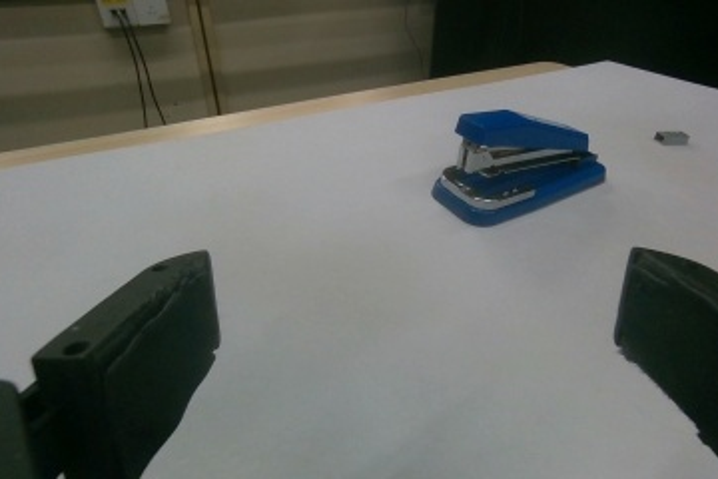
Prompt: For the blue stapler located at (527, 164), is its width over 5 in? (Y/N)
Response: N.

